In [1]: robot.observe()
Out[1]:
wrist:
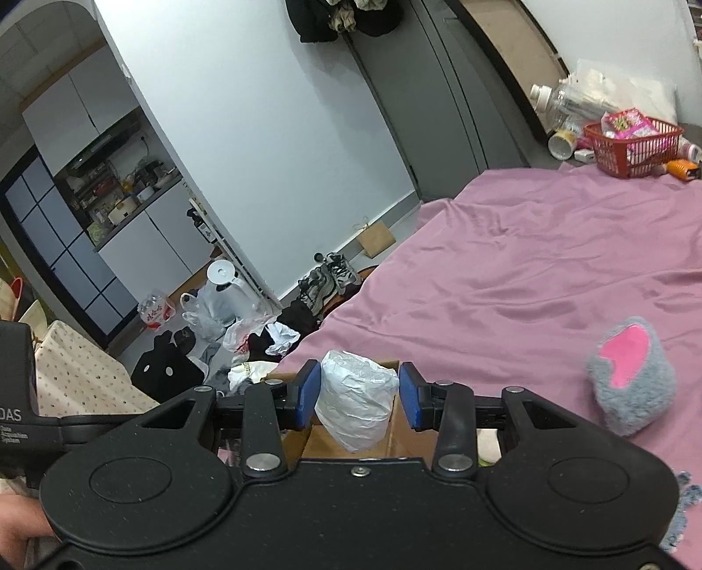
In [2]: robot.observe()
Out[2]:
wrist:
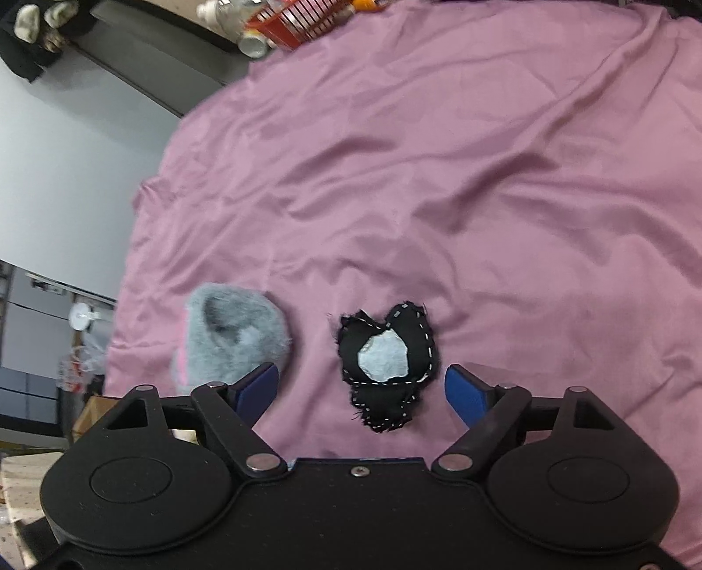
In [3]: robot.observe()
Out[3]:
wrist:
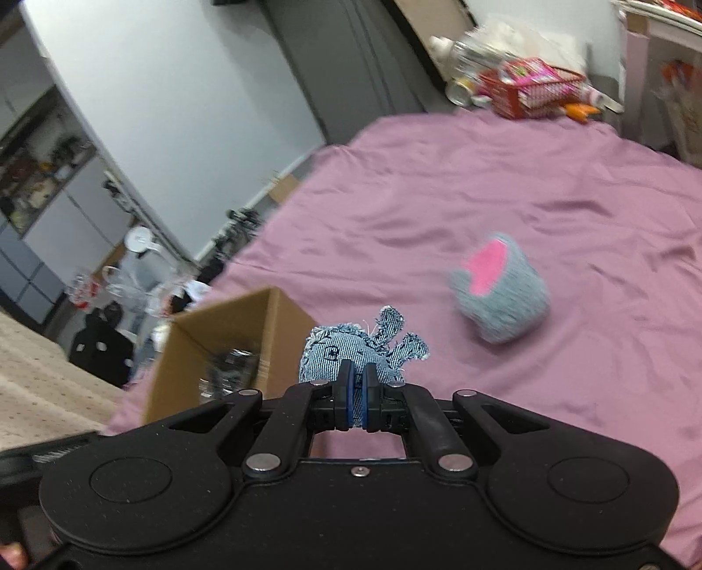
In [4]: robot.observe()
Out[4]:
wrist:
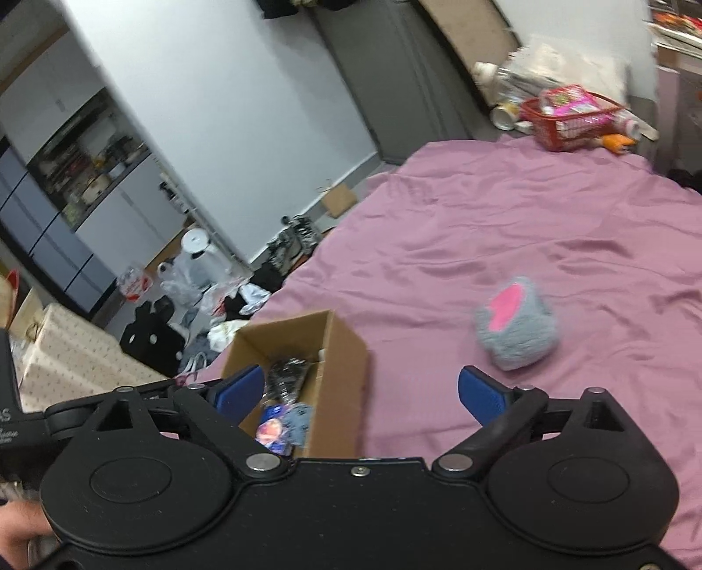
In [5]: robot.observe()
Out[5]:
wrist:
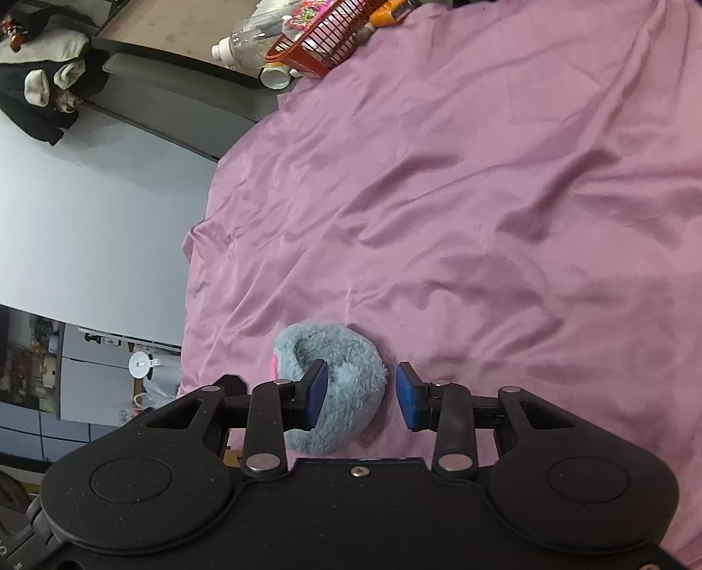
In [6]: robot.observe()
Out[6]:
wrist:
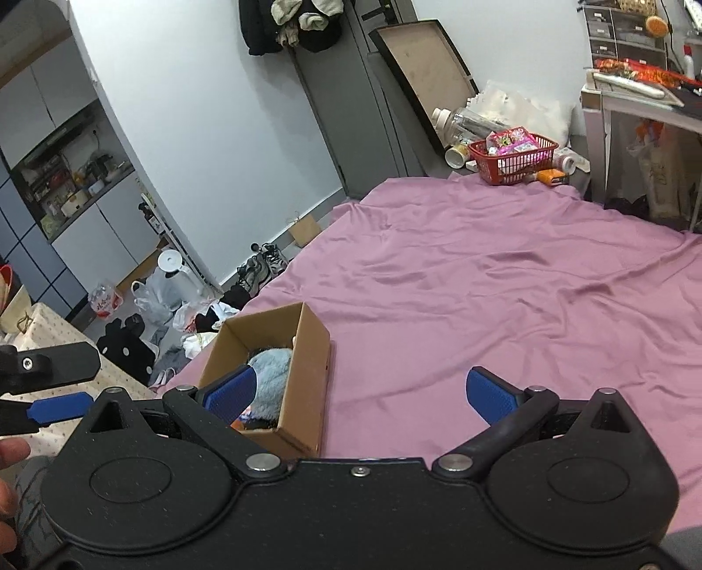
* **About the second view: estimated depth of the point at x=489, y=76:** 0.19 meters
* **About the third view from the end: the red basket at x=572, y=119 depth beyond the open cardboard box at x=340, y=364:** 0.13 meters
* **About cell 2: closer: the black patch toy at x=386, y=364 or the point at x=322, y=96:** the black patch toy at x=386, y=364
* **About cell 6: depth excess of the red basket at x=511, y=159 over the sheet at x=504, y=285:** 0.19 meters
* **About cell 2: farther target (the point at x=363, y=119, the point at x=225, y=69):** the point at x=225, y=69
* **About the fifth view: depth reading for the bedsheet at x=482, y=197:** 0.18 meters
